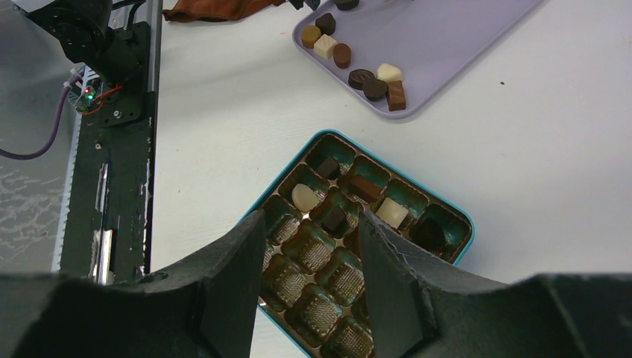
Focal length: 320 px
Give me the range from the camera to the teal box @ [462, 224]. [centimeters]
Around 28.9 centimetres.

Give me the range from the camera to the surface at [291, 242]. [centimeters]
Around 33.5 centimetres.

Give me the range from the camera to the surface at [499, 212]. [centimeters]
Around 33.5 centimetres.

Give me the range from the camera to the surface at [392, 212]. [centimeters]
Around 33.0 centimetres.

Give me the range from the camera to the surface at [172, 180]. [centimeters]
Around 42.0 centimetres.

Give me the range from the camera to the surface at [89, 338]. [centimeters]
Around 3.8 centimetres.

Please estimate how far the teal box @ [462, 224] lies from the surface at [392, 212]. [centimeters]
Around 6.8 centimetres.

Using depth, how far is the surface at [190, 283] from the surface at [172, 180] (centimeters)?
Around 38.8 centimetres.

